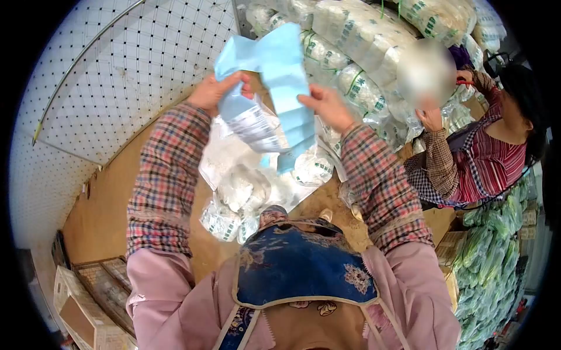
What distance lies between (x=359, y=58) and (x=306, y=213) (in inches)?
39.07

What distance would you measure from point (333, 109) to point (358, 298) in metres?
0.293

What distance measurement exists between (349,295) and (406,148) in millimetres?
1599

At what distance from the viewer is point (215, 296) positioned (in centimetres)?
18.3

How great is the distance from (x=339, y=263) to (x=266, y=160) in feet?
3.410

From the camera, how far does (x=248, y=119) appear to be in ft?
1.075

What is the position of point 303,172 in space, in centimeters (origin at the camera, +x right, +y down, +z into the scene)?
(13.5, -8.8, 117.9)

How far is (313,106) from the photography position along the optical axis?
308 millimetres

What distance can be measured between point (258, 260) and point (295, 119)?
27.7 centimetres

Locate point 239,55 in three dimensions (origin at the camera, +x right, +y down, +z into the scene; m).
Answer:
(-0.073, -0.219, 0.239)

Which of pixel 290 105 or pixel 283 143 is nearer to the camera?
pixel 290 105

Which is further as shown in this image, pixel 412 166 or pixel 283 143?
pixel 412 166

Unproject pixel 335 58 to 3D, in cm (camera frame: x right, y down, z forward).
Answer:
(21.2, -51.5, 57.1)

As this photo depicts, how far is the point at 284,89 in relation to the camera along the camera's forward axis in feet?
0.974

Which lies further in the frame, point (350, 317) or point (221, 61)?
point (221, 61)

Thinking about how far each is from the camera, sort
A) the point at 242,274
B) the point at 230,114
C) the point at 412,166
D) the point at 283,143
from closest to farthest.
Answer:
the point at 242,274
the point at 230,114
the point at 283,143
the point at 412,166

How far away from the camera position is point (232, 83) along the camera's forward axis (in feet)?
0.825

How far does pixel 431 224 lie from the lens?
1256 mm

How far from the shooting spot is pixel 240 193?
3.584ft

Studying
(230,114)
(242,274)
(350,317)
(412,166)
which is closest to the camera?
(350,317)

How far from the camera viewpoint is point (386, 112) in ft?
1.793

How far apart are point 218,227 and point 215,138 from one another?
0.613 metres

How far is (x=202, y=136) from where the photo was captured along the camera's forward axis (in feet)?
0.826
